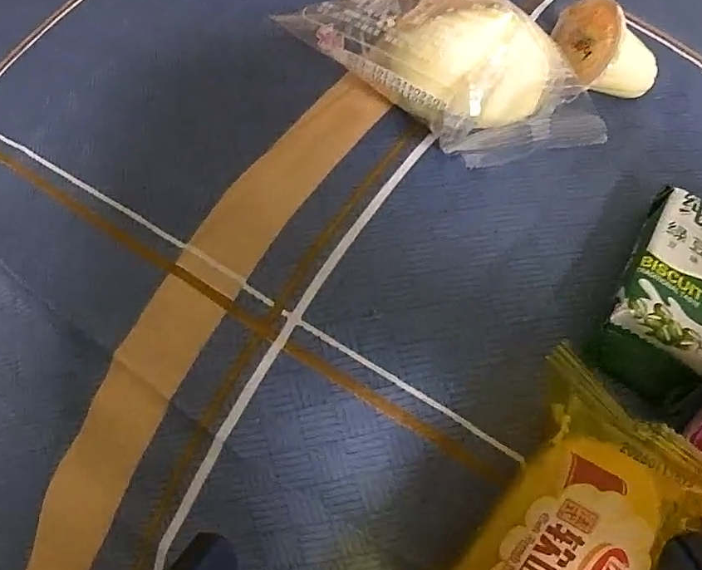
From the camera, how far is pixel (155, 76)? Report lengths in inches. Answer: About 7.8 in.
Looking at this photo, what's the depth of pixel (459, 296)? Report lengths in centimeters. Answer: About 15.4 cm.
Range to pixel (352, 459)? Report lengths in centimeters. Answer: About 13.5 cm.
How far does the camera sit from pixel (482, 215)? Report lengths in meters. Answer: About 0.165 m.
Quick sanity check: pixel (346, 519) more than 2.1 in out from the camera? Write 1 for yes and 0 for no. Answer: 1
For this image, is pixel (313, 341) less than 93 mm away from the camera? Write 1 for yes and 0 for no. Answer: 0
